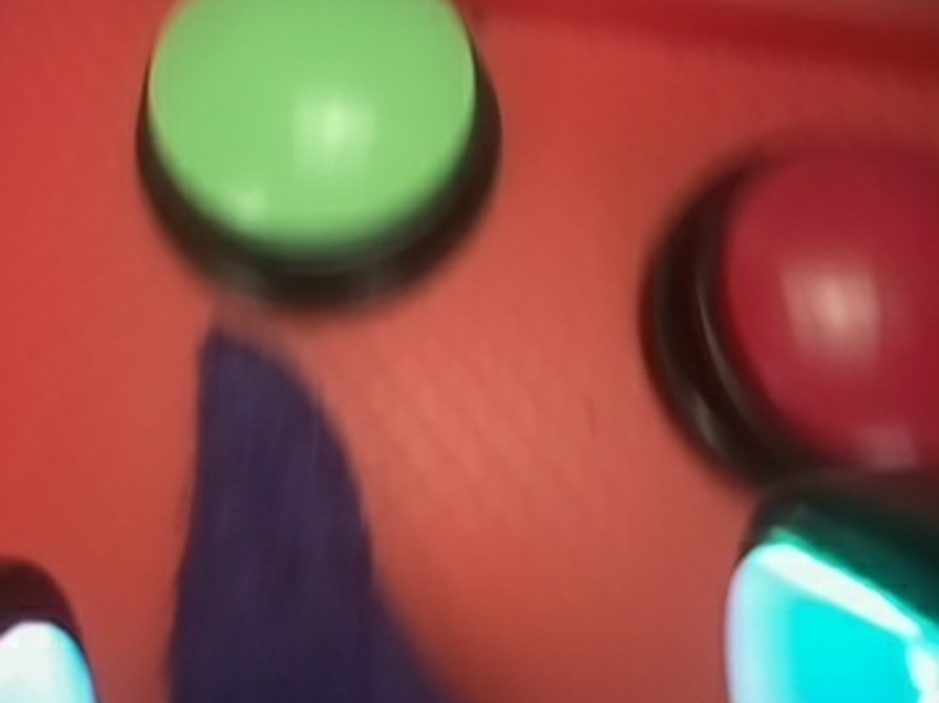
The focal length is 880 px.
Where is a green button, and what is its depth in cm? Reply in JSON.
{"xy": [313, 64], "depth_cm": 18.3}
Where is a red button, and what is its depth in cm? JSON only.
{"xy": [882, 289], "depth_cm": 16.8}
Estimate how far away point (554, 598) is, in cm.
18.7
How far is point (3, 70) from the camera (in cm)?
22.4
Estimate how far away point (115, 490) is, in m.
0.193
